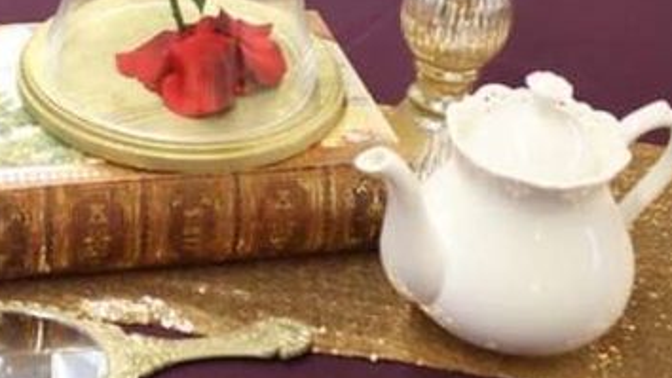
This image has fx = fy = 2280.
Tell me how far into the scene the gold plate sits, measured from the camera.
123 cm
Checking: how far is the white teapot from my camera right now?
114 cm
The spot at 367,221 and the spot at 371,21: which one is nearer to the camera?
the spot at 367,221
